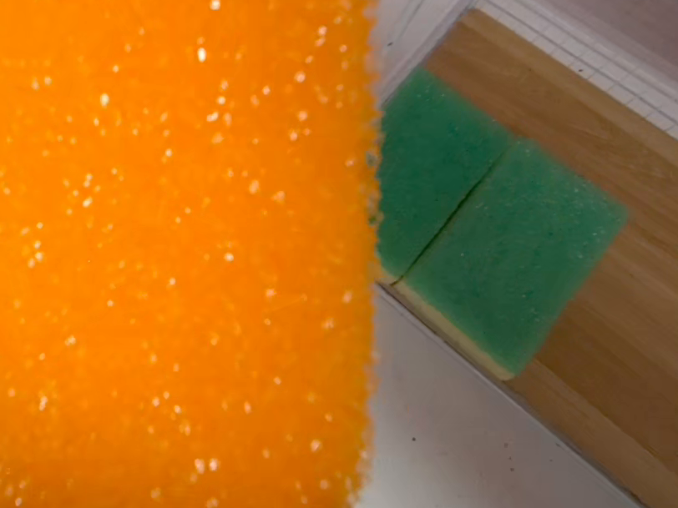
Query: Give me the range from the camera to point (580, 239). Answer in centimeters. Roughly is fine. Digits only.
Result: 37
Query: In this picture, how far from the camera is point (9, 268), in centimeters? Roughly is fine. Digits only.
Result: 7
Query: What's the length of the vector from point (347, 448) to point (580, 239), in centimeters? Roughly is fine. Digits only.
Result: 30
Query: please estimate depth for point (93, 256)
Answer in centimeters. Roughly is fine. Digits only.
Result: 8
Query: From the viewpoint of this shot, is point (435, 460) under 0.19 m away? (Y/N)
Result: N.
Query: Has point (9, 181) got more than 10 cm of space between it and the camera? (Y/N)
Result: N.
